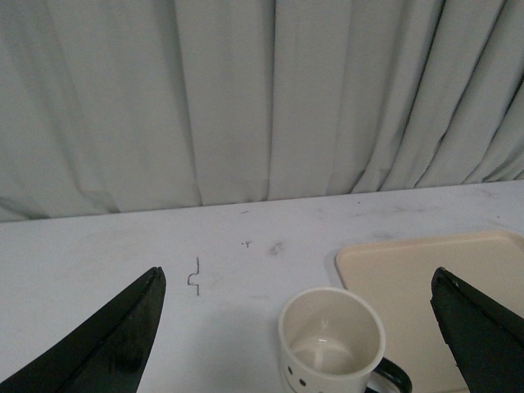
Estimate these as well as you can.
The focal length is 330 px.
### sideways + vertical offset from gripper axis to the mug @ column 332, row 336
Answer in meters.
The in-plane displacement from the gripper axis to the mug @ column 332, row 336 amounts to 0.072 meters right and 0.252 meters down.

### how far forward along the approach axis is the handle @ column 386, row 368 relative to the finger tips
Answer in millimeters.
89 millimeters forward.

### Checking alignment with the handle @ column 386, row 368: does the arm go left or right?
Right!

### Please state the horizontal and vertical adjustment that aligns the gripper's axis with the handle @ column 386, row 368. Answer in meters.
Move the gripper 0.097 meters right and 0.191 meters down.

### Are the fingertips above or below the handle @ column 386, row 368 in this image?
The fingertips appear above the handle @ column 386, row 368 in the image.

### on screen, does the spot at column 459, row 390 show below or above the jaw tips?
In the image, the spot at column 459, row 390 is below the jaw tips.

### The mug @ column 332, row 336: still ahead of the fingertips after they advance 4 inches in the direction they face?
yes

